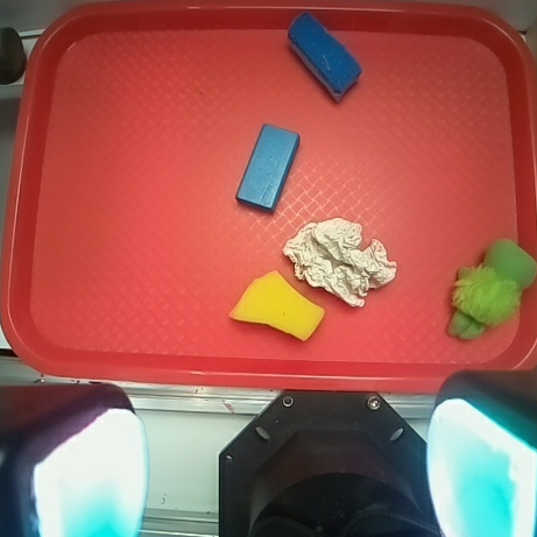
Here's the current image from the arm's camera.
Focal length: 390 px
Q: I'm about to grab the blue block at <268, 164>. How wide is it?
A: 29 mm.
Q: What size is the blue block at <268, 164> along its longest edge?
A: 63 mm.
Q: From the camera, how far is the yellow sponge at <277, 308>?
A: 257 mm.
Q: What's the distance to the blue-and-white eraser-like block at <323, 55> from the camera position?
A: 288 mm.
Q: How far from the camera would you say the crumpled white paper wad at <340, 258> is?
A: 258 mm.
